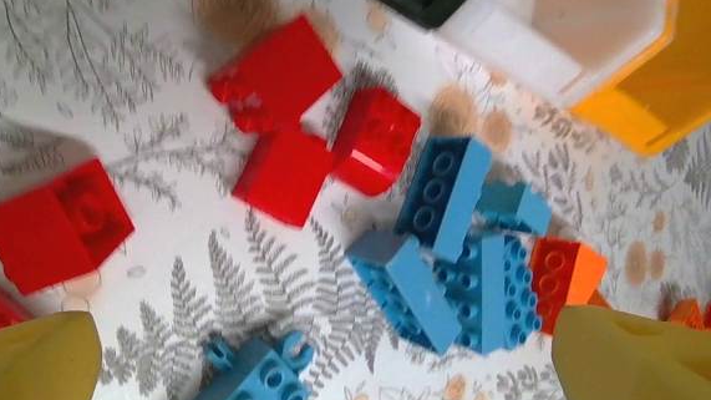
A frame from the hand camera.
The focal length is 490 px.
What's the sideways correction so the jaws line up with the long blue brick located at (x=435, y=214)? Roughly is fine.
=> 2 inches right
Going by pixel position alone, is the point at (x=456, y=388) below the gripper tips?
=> yes
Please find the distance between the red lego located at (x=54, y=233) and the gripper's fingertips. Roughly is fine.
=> 4 inches
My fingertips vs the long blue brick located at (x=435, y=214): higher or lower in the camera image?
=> lower
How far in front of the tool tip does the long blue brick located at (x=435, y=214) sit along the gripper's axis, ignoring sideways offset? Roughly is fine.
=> 6 inches
